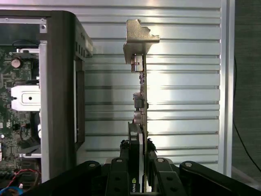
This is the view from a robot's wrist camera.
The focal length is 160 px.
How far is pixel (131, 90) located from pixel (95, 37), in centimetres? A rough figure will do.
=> ~16 cm
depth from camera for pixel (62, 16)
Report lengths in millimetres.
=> ~231 mm
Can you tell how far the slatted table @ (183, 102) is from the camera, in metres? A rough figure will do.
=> ~0.42 m
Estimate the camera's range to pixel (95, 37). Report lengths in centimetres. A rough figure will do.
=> ~40 cm
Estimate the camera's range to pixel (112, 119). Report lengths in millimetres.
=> ~414 mm
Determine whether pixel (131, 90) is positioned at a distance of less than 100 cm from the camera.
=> Yes
